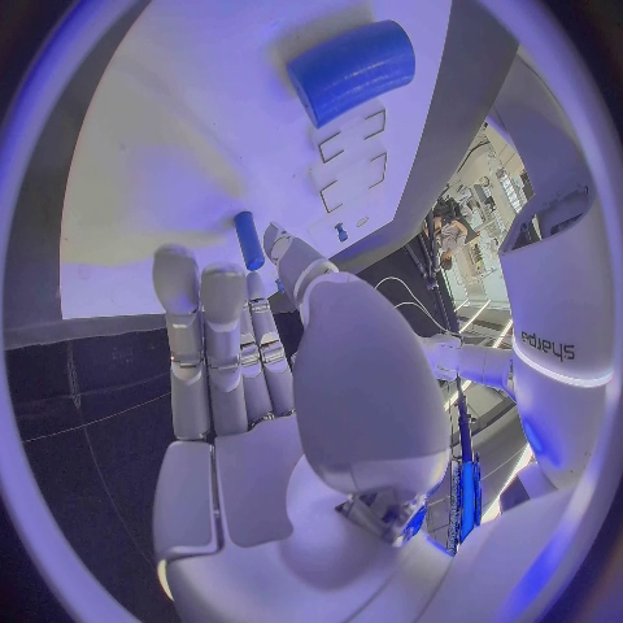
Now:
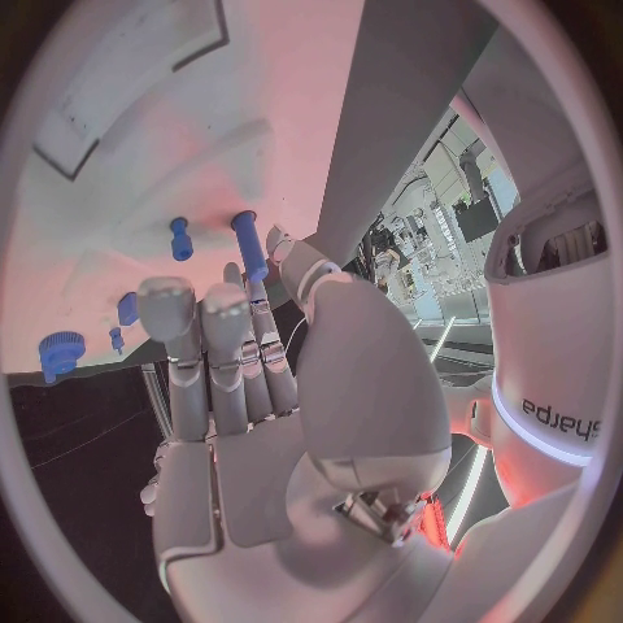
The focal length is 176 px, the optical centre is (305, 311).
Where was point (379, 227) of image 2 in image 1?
[445, 197]
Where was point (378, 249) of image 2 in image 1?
[444, 221]
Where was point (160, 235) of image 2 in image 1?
[327, 227]
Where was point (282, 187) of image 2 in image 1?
[380, 202]
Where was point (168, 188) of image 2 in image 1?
[340, 209]
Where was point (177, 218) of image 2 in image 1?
[337, 220]
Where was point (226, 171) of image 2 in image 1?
[361, 201]
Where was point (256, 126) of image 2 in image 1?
[376, 184]
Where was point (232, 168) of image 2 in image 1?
[364, 200]
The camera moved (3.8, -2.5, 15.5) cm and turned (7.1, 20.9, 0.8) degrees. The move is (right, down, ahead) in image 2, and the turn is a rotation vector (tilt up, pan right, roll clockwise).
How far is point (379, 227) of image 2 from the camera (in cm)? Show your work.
In image 1: (445, 197)
Lens distortion: too large to triangulate
Estimated depth: about 260.3 cm
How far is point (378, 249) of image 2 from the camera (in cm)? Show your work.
In image 1: (444, 221)
Lens distortion: too large to triangulate
Estimated depth: about 253.0 cm
